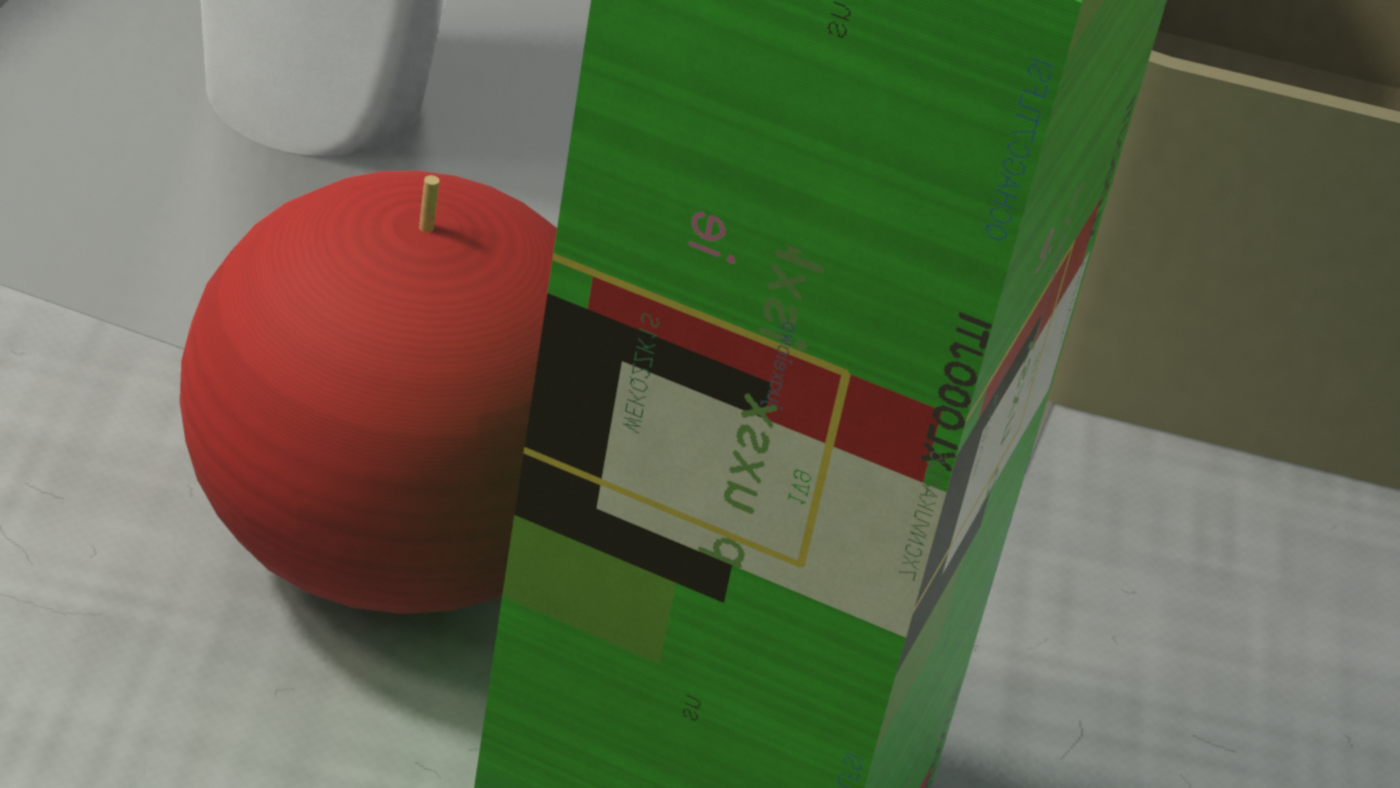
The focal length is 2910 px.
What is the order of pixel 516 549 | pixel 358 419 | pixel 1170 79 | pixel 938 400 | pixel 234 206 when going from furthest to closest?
1. pixel 234 206
2. pixel 1170 79
3. pixel 358 419
4. pixel 516 549
5. pixel 938 400

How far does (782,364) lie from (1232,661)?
0.194m

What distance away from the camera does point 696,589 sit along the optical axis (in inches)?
16.56

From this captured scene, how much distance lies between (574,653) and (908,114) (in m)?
0.117

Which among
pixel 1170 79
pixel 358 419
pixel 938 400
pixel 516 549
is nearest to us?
pixel 938 400

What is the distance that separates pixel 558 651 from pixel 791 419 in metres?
0.066

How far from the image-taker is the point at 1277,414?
0.594 m

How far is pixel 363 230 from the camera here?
1.622ft

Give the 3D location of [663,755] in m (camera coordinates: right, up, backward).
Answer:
(-0.006, -0.055, -0.443)

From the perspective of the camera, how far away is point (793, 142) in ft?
1.212

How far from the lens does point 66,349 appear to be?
571mm

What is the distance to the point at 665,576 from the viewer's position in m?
0.422

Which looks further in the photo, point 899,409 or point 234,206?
point 234,206

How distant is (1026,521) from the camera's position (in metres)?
0.575

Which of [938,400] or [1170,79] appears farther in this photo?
[1170,79]

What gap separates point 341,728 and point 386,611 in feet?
0.071

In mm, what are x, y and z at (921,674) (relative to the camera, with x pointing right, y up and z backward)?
(34, -43, -442)

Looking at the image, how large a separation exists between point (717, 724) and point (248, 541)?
10.9 centimetres

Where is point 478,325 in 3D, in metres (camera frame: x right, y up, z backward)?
(-0.037, 0.011, -0.486)

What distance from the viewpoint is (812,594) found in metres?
0.412

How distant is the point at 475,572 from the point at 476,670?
1.20 inches

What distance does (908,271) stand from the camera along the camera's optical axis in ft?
1.225
